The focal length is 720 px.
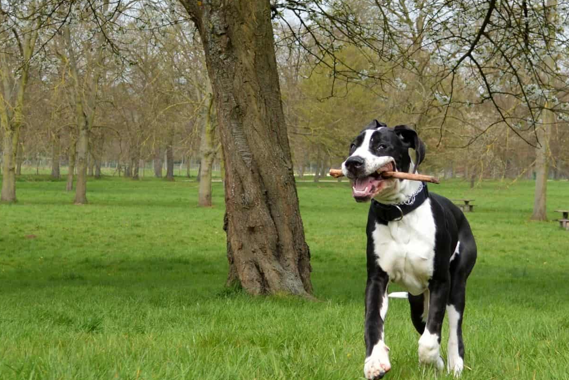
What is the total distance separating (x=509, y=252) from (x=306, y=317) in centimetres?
1363

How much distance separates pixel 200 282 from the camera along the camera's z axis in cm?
1309

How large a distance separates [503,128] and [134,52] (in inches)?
552

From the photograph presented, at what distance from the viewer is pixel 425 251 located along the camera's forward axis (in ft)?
12.7

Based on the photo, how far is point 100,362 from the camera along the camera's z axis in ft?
14.0

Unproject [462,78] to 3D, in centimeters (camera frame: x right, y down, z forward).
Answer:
(377, -237, 1514)

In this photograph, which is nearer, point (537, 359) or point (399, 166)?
point (399, 166)

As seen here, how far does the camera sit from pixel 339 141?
49.1 metres

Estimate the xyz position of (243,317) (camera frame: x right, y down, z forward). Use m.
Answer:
(-0.43, 1.33, 7.54)

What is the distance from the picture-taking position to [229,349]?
15.8 feet

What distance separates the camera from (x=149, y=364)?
415 cm

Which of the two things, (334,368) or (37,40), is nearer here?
(334,368)

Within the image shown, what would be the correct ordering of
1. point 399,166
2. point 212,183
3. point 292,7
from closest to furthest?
point 399,166
point 292,7
point 212,183

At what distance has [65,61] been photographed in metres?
28.3

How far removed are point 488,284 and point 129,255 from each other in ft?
28.4

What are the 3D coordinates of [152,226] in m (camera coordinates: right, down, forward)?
(-4.48, 1.24, 24.49)

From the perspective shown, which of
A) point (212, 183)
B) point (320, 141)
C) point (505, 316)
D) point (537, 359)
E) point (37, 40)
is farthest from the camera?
point (212, 183)

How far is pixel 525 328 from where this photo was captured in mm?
6866

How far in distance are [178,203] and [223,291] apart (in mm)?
27102

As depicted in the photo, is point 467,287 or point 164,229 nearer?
point 467,287

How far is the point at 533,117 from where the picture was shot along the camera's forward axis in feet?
34.8

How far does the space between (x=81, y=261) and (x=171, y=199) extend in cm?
2356

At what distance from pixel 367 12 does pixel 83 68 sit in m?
19.6
